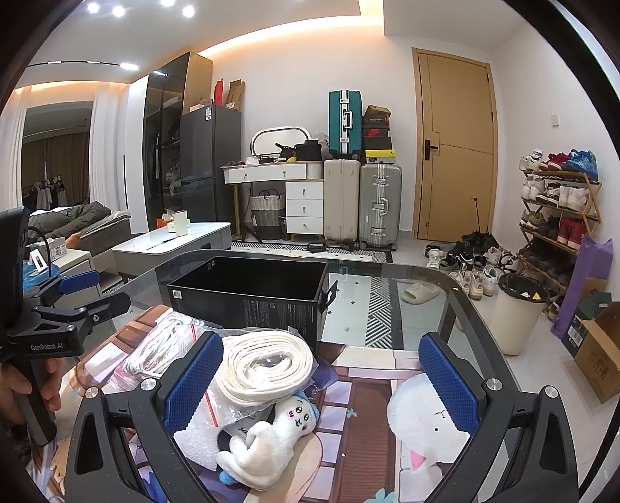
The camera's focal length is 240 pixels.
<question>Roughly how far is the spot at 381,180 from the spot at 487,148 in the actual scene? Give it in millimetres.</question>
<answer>around 1374 millimetres</answer>
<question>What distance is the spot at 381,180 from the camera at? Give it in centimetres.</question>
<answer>around 177.5 centimetres</answer>
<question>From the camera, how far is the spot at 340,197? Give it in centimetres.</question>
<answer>around 193.1 centimetres</answer>
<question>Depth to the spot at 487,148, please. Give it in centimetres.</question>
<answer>around 180.0 centimetres</answer>
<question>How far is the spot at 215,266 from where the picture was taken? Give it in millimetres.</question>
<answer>around 336 millimetres</answer>
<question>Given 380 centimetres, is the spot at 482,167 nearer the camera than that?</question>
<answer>yes</answer>
